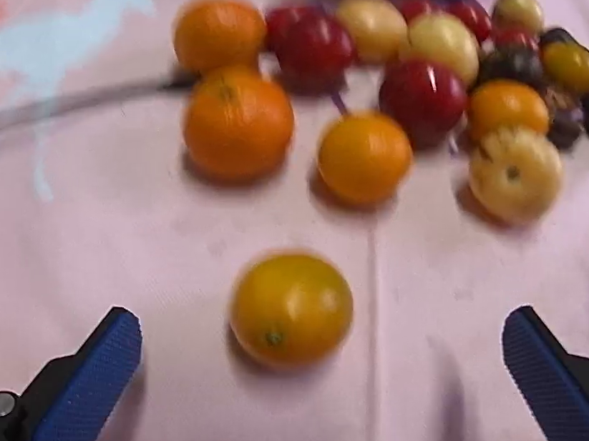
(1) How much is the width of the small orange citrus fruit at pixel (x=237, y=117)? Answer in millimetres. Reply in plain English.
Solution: It's about 42 mm across.
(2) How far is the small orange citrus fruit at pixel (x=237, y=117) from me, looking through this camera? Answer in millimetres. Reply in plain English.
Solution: About 159 mm from the camera.
